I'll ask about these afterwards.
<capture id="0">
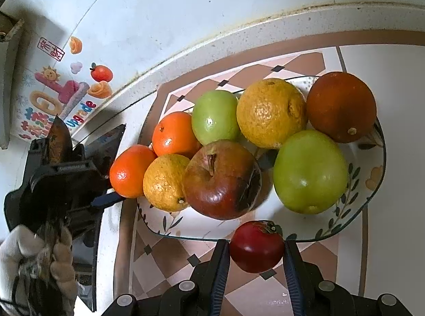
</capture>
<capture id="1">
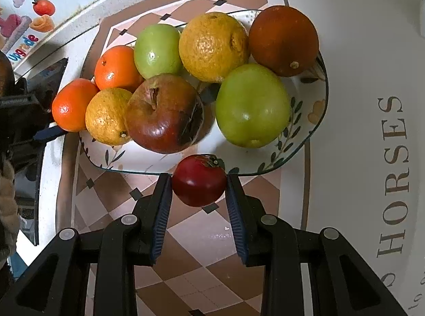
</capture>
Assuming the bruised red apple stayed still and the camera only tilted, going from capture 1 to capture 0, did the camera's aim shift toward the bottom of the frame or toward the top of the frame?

Toward the top of the frame.

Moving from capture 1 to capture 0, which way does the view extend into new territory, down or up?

Up.

